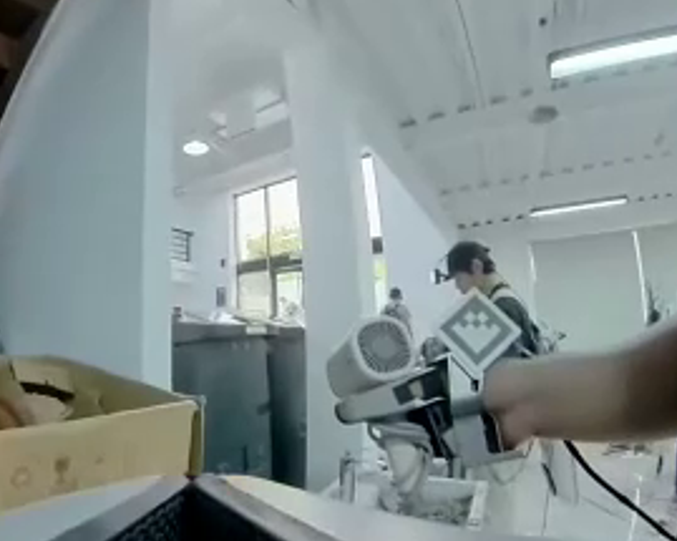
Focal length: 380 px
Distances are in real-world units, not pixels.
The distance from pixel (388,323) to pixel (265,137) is five hundred eighty-nine centimetres.
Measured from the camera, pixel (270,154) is five hundred seventy-four centimetres away.
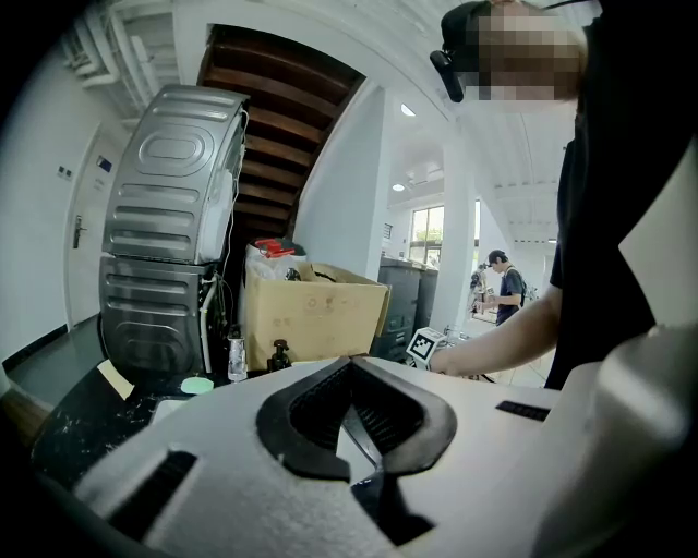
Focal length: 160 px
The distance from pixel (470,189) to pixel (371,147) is ninety-eight centimetres.
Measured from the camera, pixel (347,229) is one hundred thirteen centimetres away.
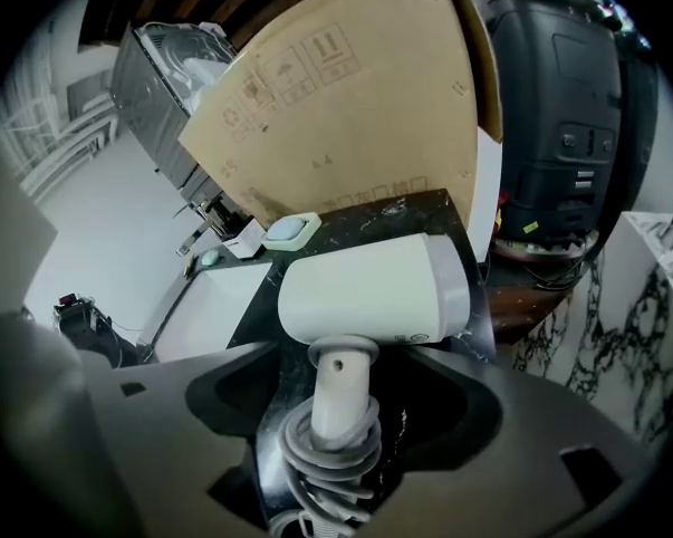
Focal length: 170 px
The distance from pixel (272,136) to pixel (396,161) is twenty centimetres.
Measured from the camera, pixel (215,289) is thirty-six centimetres away.
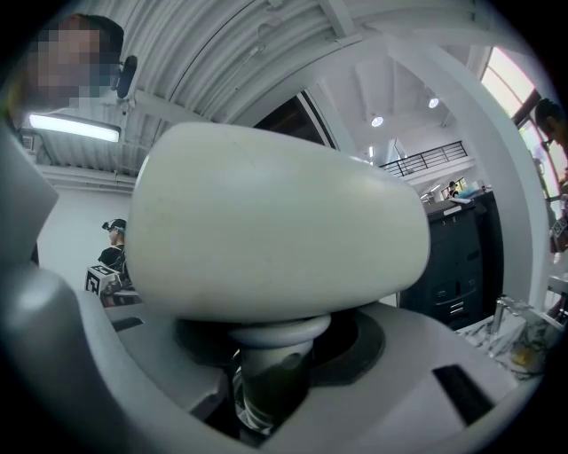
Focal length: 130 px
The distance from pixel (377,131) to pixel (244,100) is five hundred sixty-two centimetres.
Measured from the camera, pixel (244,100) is one hundred one centimetres away.
